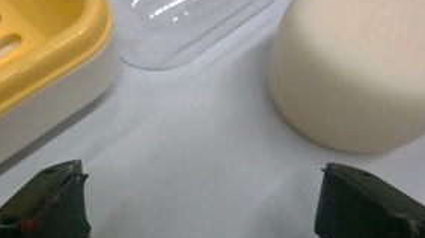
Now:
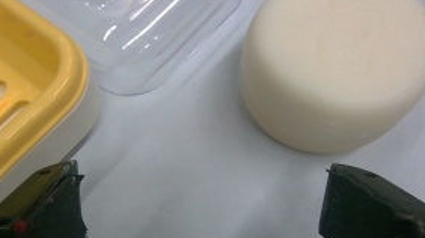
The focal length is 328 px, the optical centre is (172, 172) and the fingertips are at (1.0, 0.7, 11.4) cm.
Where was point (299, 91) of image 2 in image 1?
[338, 68]
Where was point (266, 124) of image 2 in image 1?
[292, 110]
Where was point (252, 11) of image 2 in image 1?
[284, 8]
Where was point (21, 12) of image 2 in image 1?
out of view
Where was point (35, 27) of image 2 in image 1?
out of view
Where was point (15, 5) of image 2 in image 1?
out of view
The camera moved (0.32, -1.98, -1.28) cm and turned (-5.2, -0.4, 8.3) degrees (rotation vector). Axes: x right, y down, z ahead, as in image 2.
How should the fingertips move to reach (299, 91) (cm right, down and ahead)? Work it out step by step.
Match in image 1: (338, 68)
Lens distortion: small
Corrected for the turn = (338, 68) rotated by (5.2, 0.4, -8.3) degrees = (327, 9)
Shift in y = 9 - 91 = -82 px
Pixels from centre = 9 - 172 = -163 px
Depth = (focal length · move down - pixels from centre · move ahead) / shift = (328 · (-1.98) - (-163) · (-1.28)) / (-82) = (-649.44 - 208.64) / (-82) = -858.08 / (-82) = 10.5 cm
Right of the camera = (x - centre x) · depth / focal length = (299 - 172) · 10.5 / 328 = 4.1 cm
Down from the camera = (y - centre y) · depth / focal length = (91 - 172) · 10.5 / 328 = -2.6 cm
Offset = (right, down, depth) - fingertips = (4.1, -2.6, 10.5) - (1.0, 0.7, 11.4) = (3.1, -3.3, -0.9) cm
Would the fingertips close on that exact spot? no
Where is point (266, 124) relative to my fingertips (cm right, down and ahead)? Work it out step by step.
Match in image 1: (292, 110)
Lens distortion: small
Corrected for the turn = (292, 110) rotated by (5.2, 0.4, -8.3) degrees = (285, 61)
Shift in y = 61 - 124 = -63 px
Pixels from centre = 61 - 172 = -111 px
Depth = (focal length · move down - pixels from centre · move ahead) / shift = (328 · (-1.98) - (-111) · (-1.28)) / (-63) = (-649.44 - 142.08) / (-63) = -791.52 / (-63) = 12.6 cm
Right of the camera = (x - centre x) · depth / focal length = (266 - 172) · 12.6 / 328 = 3.6 cm
Down from the camera = (y - centre y) · depth / focal length = (124 - 172) · 12.6 / 328 = -1.8 cm
Offset = (right, down, depth) - fingertips = (3.6, -1.8, 12.6) - (1.0, 0.7, 11.4) = (2.6, -2.5, 1.2) cm
Would the fingertips close on that exact spot? no
